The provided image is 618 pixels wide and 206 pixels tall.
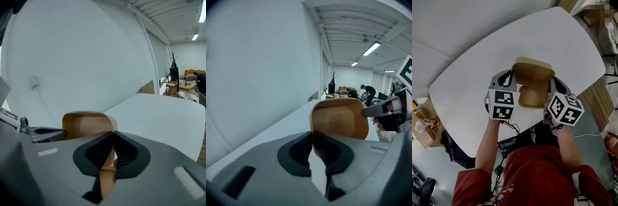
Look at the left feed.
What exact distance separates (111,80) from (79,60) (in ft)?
1.180

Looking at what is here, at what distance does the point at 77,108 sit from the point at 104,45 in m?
0.698

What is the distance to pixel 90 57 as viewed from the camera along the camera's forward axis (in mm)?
505

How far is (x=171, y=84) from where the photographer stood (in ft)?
3.339

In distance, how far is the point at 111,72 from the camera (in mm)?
617

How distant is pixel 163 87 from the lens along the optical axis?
1.713 meters

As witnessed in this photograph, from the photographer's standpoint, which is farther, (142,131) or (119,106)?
(119,106)

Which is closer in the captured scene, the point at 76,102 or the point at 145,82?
the point at 76,102

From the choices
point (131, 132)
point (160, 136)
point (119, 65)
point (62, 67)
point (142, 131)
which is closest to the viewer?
point (160, 136)

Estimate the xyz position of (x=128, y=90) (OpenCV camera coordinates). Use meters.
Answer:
(0.329, -0.161, 0.755)

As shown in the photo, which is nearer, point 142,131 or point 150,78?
point 142,131

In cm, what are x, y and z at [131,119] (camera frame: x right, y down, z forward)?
(16.2, 10.0, 33.0)

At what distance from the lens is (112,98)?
0.678 metres

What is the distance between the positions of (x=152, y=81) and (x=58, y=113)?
1.543m

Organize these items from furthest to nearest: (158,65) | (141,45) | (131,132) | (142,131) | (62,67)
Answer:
(158,65)
(141,45)
(62,67)
(131,132)
(142,131)

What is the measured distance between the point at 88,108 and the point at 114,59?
60.1 cm

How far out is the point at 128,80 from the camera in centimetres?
73.2

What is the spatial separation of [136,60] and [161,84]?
7.309 ft

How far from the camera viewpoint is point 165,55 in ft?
5.520

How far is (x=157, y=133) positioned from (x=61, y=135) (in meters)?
0.340

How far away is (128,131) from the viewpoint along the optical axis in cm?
27.1

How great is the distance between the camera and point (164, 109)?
0.842 ft

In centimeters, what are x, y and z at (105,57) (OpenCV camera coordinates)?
(0.7, -46.7, 55.9)
